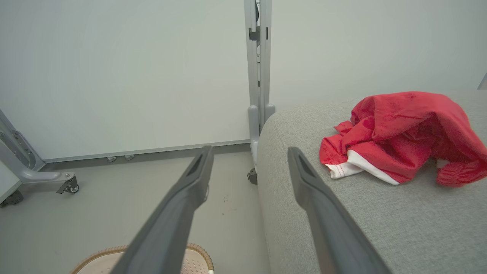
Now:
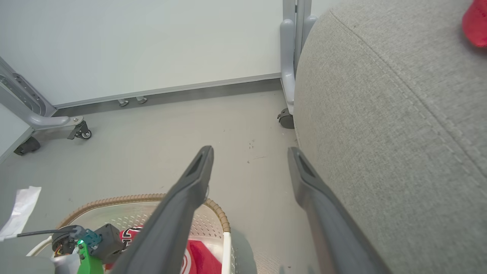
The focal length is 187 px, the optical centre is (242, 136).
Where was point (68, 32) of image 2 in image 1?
[77, 103]
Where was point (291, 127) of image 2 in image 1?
[257, 182]
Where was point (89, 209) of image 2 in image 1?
[94, 257]
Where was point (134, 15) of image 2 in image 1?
[137, 96]
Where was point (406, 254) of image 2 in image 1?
[292, 259]
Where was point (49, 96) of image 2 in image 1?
[41, 151]
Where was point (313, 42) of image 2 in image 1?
[264, 136]
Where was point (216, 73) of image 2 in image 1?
[199, 138]
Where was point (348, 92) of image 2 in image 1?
[276, 175]
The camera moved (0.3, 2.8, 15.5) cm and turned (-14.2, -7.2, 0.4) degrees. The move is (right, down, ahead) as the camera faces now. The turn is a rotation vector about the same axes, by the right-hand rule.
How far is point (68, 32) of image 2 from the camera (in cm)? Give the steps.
In image 1: (77, 103)
Lens distortion: too large to triangulate
Depth by eye ≈ 53.6 cm
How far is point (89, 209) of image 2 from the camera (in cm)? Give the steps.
In image 1: (94, 257)
Lens distortion: too large to triangulate
Depth by eye ≈ 30.7 cm
